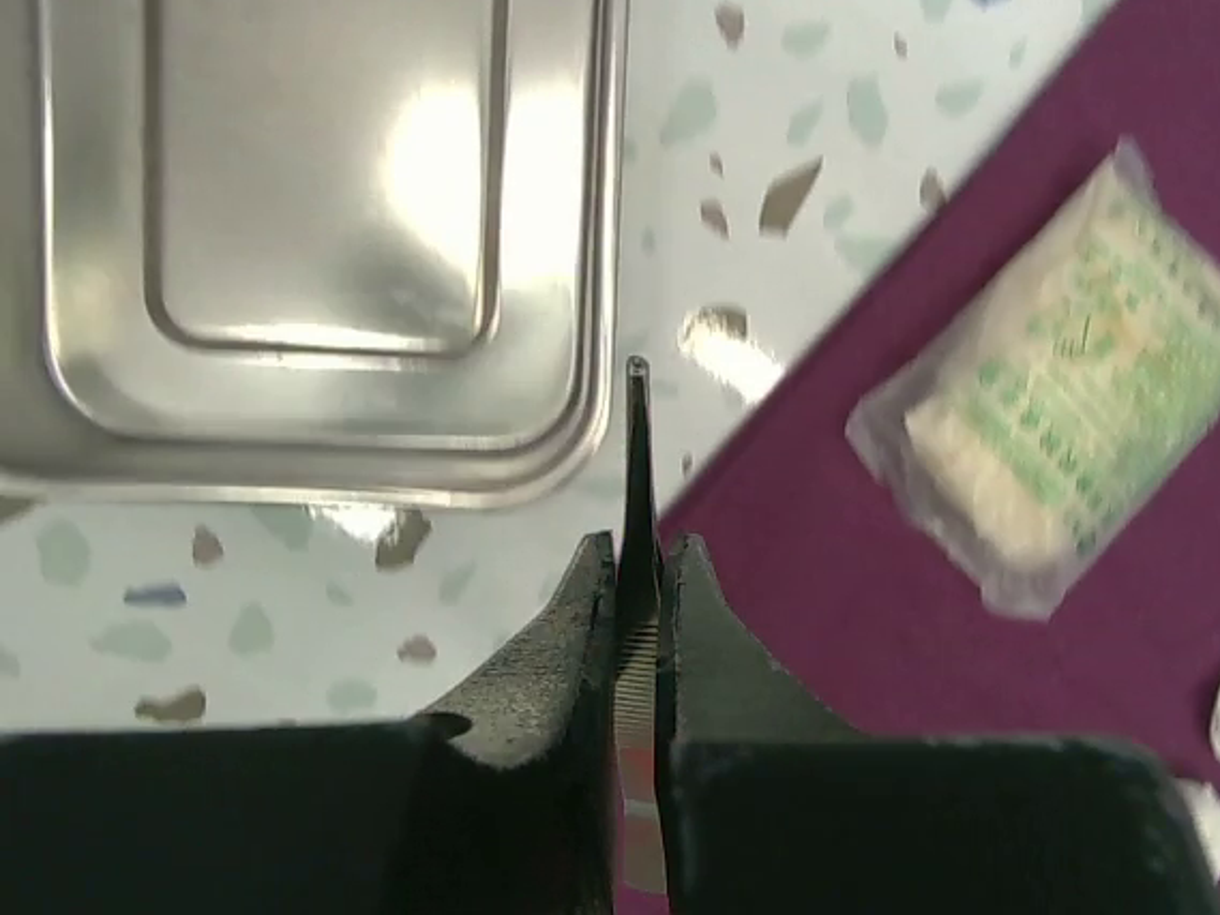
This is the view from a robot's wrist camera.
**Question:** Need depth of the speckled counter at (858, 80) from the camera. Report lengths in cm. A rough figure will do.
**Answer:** ~25 cm.

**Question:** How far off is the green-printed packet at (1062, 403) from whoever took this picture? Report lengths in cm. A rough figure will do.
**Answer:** ~24 cm.

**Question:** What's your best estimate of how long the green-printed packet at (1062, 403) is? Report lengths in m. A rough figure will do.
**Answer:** ~0.12 m.

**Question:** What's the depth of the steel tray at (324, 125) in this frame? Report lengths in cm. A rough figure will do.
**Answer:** ~23 cm.

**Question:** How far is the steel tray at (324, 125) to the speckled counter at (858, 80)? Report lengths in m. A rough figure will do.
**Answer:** ~0.15 m.

